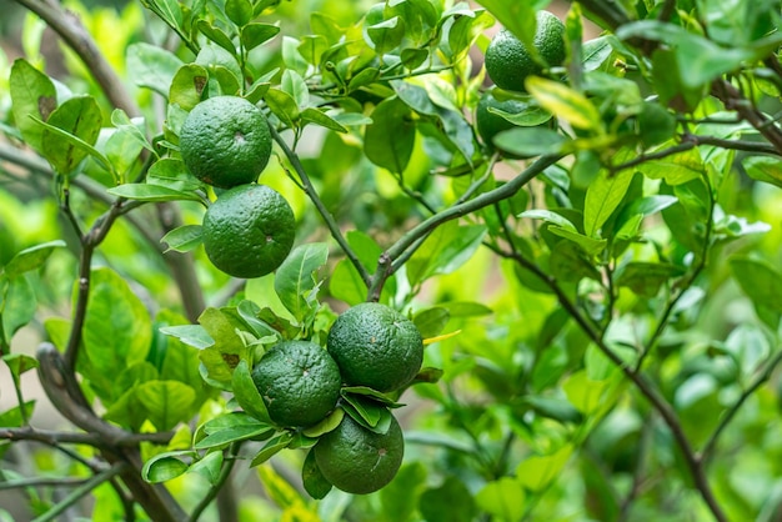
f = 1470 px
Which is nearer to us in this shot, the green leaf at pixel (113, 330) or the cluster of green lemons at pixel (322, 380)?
The cluster of green lemons.

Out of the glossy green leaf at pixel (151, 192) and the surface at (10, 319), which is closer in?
The glossy green leaf at pixel (151, 192).

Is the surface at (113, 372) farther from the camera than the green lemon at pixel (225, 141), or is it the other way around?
The surface at (113, 372).

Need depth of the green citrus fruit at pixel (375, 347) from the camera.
924 millimeters.

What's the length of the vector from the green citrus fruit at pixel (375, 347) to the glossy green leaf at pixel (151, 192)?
174 millimeters.

